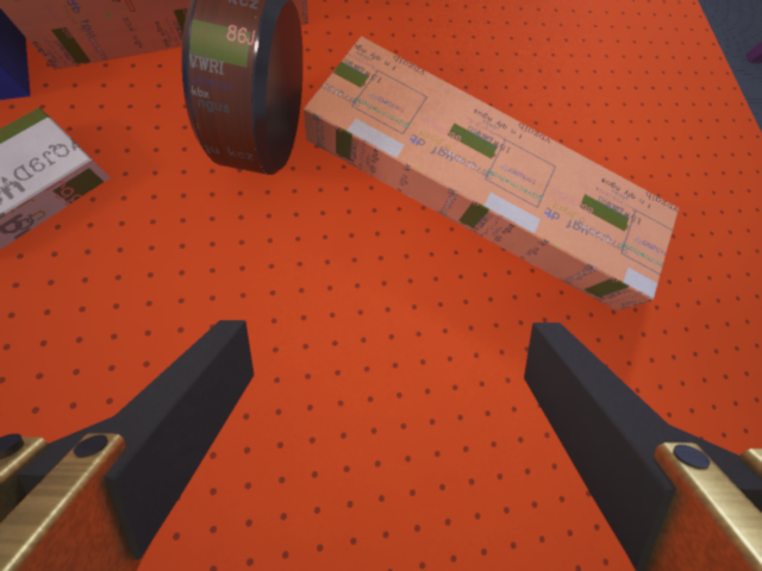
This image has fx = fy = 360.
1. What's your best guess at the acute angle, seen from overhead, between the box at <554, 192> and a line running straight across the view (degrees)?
28°
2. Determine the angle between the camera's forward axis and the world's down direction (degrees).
18°
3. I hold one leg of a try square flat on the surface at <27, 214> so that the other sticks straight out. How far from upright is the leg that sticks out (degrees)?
90°
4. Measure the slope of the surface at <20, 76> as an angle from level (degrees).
90°
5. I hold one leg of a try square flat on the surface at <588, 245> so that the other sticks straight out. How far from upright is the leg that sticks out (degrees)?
0°
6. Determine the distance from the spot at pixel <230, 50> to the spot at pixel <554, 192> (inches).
7 inches
